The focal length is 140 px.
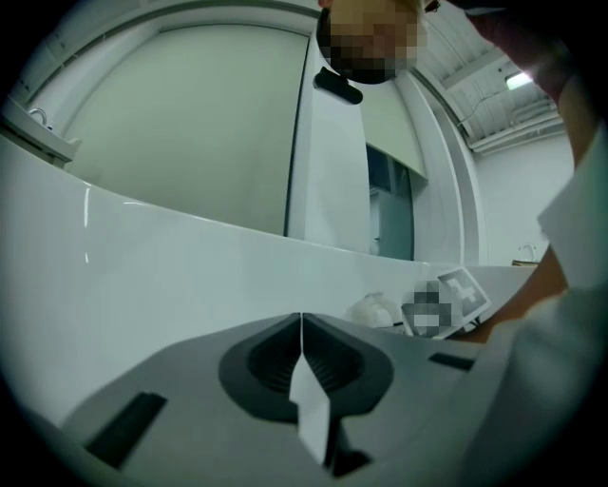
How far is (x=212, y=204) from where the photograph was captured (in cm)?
53.1

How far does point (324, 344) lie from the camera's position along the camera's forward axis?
8.8 cm

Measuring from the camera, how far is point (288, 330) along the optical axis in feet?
0.31

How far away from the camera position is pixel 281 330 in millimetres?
89

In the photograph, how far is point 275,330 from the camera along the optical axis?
87mm
